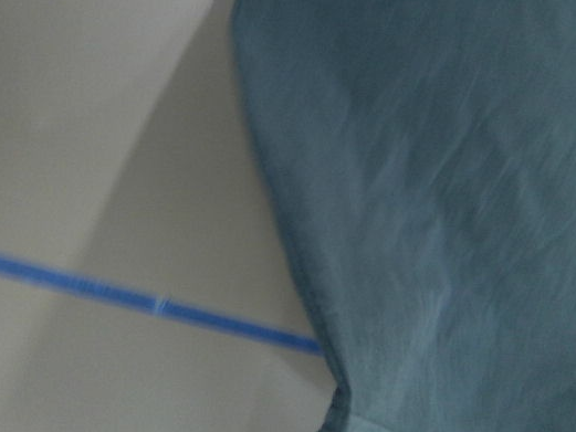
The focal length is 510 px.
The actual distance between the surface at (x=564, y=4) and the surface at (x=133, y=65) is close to thirteen inches.
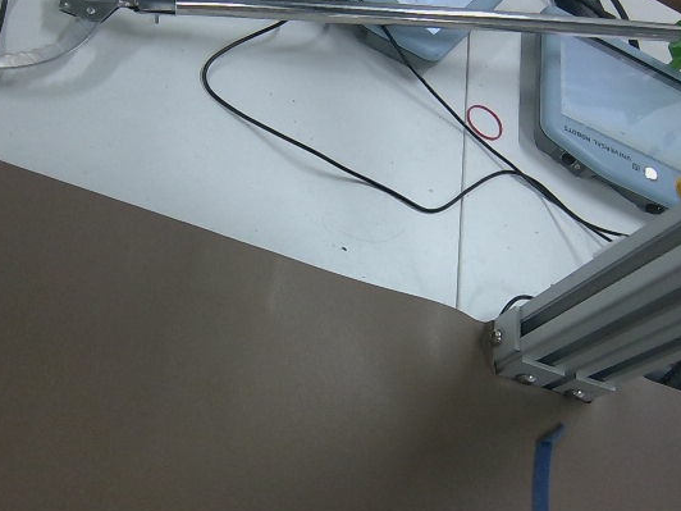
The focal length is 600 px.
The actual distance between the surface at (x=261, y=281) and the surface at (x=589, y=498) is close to eight inches.
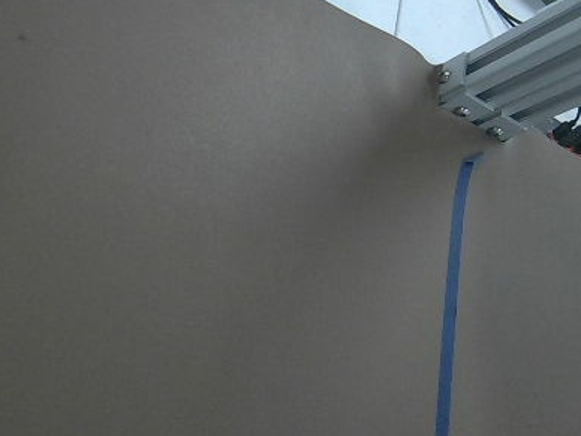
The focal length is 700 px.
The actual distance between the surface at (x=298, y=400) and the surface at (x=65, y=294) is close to five inches.
